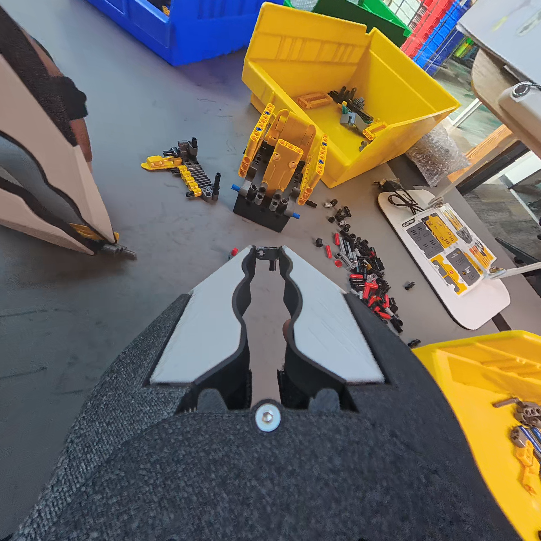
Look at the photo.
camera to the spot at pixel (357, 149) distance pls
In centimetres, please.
39.5 cm
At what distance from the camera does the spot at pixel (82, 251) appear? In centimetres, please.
16.1 cm
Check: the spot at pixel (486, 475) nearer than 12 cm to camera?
nope
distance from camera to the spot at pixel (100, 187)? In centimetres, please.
20.2 cm
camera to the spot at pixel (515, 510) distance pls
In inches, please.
7.8 in
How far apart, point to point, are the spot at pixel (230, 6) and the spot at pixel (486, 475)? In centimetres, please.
62.2 cm
